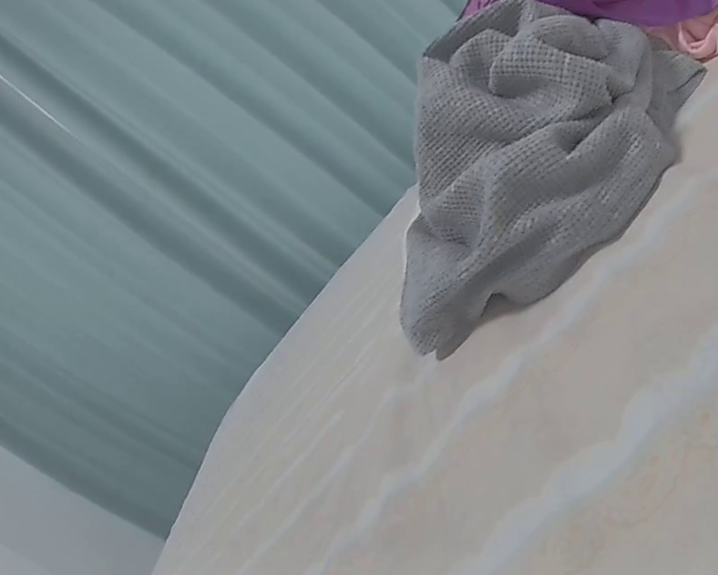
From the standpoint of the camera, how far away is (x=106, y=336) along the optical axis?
1.850m

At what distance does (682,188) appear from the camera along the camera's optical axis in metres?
0.172

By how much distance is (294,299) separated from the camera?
1.680 metres

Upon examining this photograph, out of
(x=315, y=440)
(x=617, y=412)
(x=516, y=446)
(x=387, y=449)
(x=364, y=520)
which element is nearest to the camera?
(x=617, y=412)

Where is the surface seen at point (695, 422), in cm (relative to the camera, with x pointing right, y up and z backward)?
(8.2, -3.0, -9.3)

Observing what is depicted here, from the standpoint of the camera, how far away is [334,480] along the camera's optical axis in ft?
0.926

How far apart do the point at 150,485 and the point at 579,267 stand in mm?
2441

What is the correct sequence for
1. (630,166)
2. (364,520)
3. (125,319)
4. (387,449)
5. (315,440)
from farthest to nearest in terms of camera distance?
(125,319), (315,440), (387,449), (364,520), (630,166)

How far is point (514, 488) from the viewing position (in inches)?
5.32

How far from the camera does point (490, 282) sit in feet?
0.703

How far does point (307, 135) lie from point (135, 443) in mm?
1521

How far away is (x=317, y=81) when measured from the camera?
4.617 feet

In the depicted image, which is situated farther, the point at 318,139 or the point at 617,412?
the point at 318,139

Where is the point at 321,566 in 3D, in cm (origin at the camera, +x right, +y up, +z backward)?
(-2.6, -14.0, -22.0)

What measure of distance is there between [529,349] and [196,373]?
1.845 m

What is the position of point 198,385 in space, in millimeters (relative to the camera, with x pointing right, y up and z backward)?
(-648, -360, -1887)

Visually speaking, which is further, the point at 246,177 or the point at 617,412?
the point at 246,177

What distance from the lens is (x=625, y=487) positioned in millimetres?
98

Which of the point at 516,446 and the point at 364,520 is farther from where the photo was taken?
the point at 364,520

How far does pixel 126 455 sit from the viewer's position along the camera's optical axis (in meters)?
2.099

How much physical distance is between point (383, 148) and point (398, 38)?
12.47 inches

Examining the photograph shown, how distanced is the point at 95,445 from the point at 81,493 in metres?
0.400

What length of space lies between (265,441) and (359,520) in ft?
1.267
